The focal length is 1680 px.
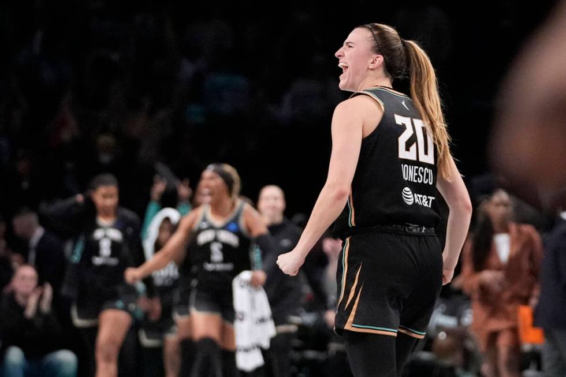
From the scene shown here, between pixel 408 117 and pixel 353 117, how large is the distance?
1.20ft

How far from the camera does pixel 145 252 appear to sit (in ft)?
56.8

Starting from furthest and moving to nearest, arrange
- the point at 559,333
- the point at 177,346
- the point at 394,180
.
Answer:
1. the point at 177,346
2. the point at 559,333
3. the point at 394,180

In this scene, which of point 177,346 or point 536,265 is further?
point 177,346

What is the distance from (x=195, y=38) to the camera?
2291 cm

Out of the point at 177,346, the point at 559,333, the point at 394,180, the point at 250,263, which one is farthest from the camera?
the point at 177,346

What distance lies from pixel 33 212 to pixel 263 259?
466 cm

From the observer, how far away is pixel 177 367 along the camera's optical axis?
18.3 meters

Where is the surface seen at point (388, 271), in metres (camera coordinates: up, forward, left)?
(-0.29, 5.82, -0.37)

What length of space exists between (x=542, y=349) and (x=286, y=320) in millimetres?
2448

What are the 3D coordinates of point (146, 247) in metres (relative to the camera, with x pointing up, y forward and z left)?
(-0.66, 18.90, 1.53)

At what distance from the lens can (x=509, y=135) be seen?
1.13m

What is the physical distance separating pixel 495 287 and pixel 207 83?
7.96 meters

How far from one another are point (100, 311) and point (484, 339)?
3.91 m

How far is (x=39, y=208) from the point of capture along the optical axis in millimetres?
20115

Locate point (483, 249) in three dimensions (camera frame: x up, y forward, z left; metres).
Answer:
(-0.56, 15.63, -1.86)

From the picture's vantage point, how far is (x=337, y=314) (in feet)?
19.2

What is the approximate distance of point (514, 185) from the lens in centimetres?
132

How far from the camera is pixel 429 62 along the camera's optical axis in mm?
6342

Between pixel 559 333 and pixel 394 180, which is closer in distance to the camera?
pixel 394 180

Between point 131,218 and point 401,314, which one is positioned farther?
point 131,218

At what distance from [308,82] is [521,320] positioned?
6.95 metres

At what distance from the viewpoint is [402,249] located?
19.4ft
